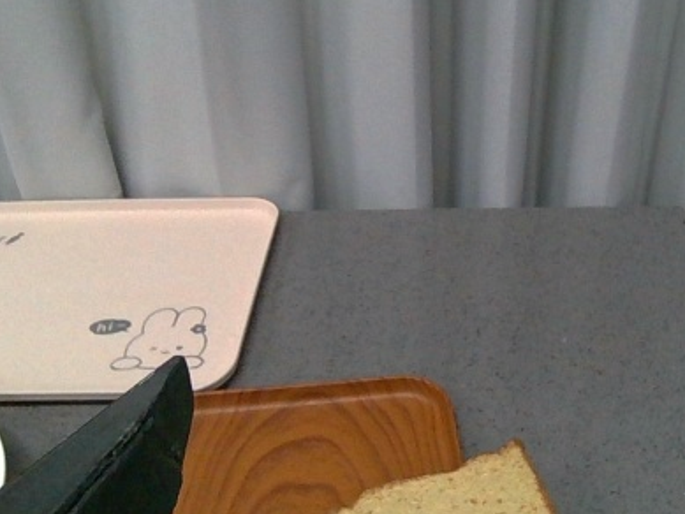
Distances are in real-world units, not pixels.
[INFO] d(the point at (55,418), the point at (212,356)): 11.1 centimetres
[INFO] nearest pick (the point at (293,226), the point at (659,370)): the point at (659,370)
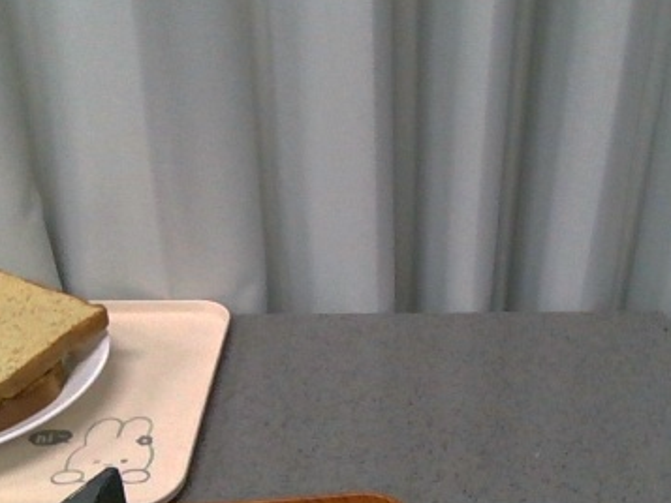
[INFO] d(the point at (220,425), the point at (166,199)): 20.7 centimetres
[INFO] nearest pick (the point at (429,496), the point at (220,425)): the point at (429,496)
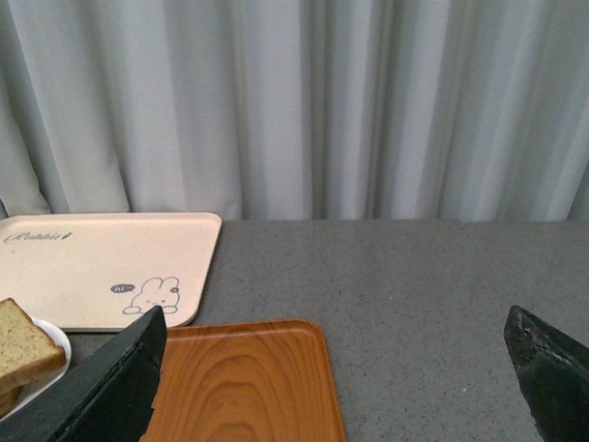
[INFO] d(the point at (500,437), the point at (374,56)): 49.1 centimetres
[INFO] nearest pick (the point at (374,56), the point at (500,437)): the point at (500,437)
